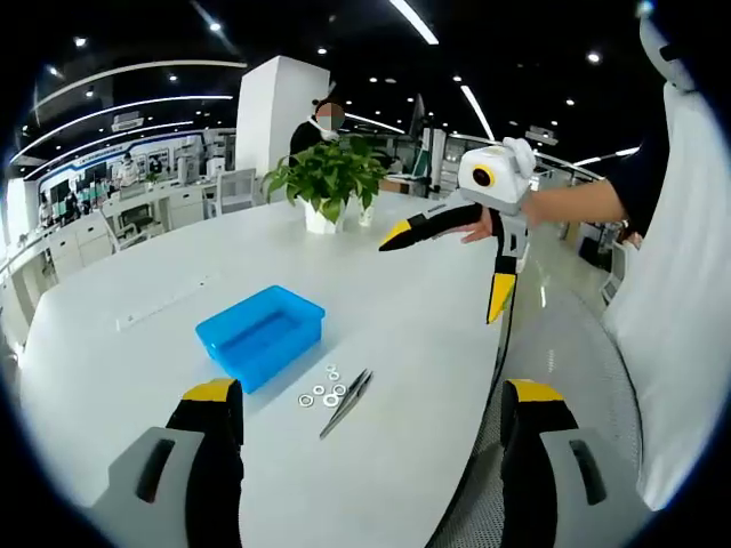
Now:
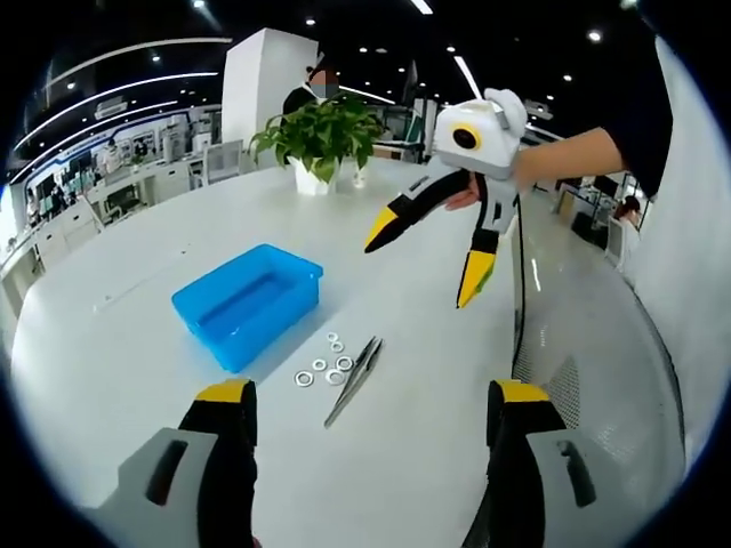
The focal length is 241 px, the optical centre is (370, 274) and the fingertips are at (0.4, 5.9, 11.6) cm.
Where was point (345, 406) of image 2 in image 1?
[338, 423]
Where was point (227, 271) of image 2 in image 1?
[243, 307]
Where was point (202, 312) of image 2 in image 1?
[222, 341]
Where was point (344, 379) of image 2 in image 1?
[338, 402]
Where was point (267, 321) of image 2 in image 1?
[278, 353]
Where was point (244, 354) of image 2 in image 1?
[257, 378]
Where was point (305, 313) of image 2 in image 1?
[309, 347]
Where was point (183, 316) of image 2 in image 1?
[204, 344]
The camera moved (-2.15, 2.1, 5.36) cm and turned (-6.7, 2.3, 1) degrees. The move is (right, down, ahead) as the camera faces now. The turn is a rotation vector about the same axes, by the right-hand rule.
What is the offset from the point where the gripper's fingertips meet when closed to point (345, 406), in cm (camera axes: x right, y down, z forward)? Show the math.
Same point in image 1: (338, 423)
Lens distortion: too large to triangulate
Depth ≈ 20.1 cm
Right of the camera ≈ -2.4 cm
Down from the camera ≈ 12.4 cm
From the fingertips = (right, down, depth) - fingertips = (-2.4, 12.4, 20.1) - (0.4, 5.9, 11.6) = (-2.8, 6.5, 8.5) cm
Would the fingertips close on that exact spot? no
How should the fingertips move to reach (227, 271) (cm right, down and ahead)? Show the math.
Same point in image 1: (243, 307)
Lens distortion: too large to triangulate
Depth ≈ 28.6 cm
Right of the camera ≈ -19.3 cm
Down from the camera ≈ -0.5 cm
From the fingertips = (right, down, depth) - fingertips = (-19.3, -0.5, 28.6) - (0.4, 5.9, 11.6) = (-19.7, -6.4, 17.0) cm
Would the fingertips close on that exact spot? no
